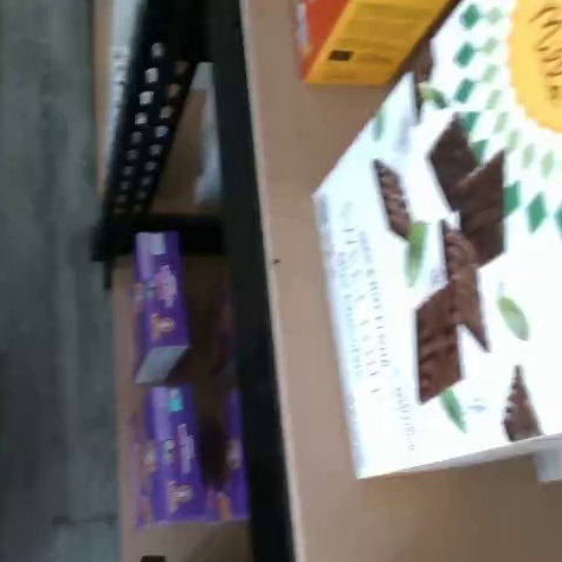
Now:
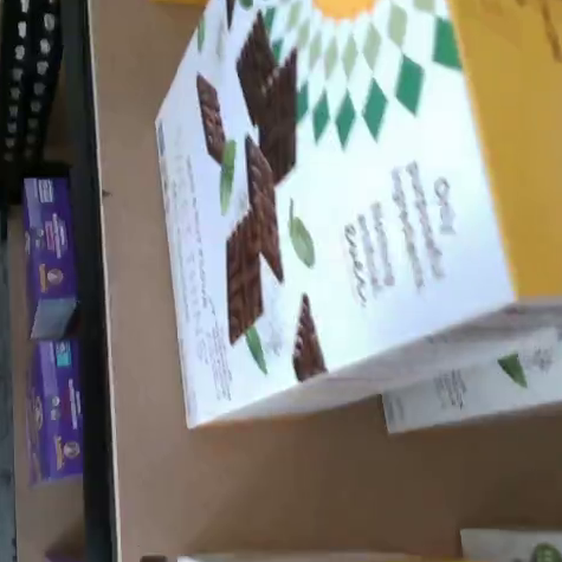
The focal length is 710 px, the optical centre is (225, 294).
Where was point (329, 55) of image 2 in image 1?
[545, 160]
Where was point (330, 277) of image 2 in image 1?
[551, 351]
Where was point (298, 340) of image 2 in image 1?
[509, 404]
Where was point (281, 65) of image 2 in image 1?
[484, 163]
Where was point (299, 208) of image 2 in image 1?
[511, 289]
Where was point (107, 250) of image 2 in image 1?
[277, 312]
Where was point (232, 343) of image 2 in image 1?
[422, 403]
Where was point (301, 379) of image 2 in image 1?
[512, 439]
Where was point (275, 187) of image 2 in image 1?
[478, 267]
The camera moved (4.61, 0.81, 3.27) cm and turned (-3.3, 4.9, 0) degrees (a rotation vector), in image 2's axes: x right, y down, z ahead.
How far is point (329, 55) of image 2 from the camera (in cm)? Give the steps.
In image 1: (545, 160)
Lens distortion: small
Without the rotation = (545, 160) rotated by (3.3, -4.9, 0) degrees = (478, 122)
Disparity in x = 478 - 329 = 149 px
Pixels from centre = 478 - 225 = 253 px
Depth = (focal length * move right - pixels from centre * move ahead) / disparity = (710 * 4.61 - 253 * 3.27) / 149 = (3273.1 - 827.31) / 149 = 2445.79 / 149 = 16.4 cm
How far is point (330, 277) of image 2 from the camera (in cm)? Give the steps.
In image 1: (551, 351)
Lens distortion: small
Without the rotation = (551, 351) rotated by (3.3, -4.9, 0) degrees = (479, 309)
Disparity in x = 479 - 330 = 149 px
Pixels from centre = 479 - 225 = 254 px
Depth = (focal length * move right - pixels from centre * move ahead) / disparity = (710 * 4.61 - 254 * 3.27) / 149 = (3273.1 - 830.58) / 149 = 2442.52 / 149 = 16.4 cm
